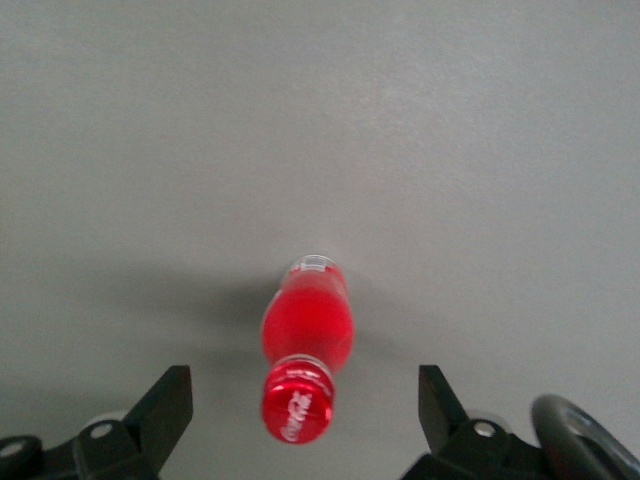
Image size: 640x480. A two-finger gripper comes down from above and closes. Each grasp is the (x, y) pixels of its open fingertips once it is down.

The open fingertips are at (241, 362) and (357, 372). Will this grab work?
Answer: Yes

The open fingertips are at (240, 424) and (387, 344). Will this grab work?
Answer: Yes

